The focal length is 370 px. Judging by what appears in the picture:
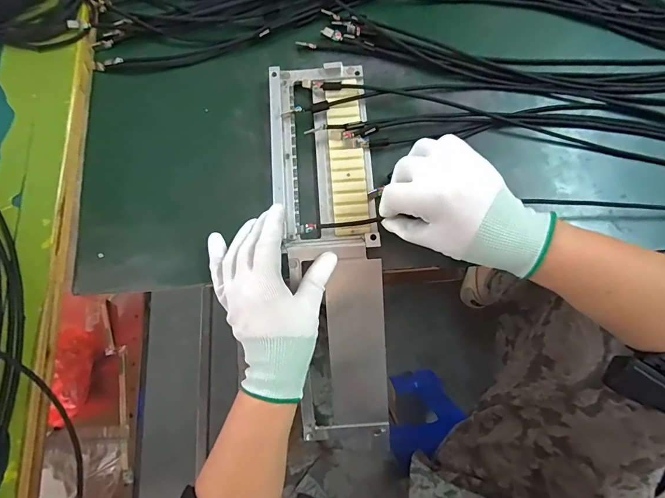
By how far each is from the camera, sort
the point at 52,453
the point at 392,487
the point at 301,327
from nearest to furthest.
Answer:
the point at 301,327
the point at 392,487
the point at 52,453

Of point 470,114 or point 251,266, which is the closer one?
point 251,266

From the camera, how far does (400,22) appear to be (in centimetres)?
42.6

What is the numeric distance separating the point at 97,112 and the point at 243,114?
15.4 cm

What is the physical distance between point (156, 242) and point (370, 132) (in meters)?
0.241

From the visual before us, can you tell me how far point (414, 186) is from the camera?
11.50 inches

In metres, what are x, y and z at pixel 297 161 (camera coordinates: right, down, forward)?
(-0.035, -0.089, 0.382)

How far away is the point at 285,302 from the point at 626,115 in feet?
1.295

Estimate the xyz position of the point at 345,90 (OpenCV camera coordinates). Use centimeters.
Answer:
(1.4, -16.9, 39.6)

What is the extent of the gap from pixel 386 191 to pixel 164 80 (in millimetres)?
279

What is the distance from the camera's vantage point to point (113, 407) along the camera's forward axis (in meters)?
0.662

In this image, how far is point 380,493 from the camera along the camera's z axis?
0.448 metres

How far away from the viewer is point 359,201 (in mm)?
369

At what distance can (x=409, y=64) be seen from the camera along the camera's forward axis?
0.407 metres

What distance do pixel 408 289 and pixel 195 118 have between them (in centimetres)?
71.6

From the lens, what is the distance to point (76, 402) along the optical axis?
23.93 inches

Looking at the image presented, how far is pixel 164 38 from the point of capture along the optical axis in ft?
1.374

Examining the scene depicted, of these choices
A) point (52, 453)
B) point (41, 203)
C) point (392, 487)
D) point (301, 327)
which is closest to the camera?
point (301, 327)

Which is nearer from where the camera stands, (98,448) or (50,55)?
(50,55)

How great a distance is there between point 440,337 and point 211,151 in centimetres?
76.6

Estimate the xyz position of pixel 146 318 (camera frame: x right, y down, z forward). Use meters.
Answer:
(-0.346, 0.130, 0.701)

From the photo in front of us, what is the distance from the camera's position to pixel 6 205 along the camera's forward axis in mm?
366

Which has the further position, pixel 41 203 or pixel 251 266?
pixel 41 203
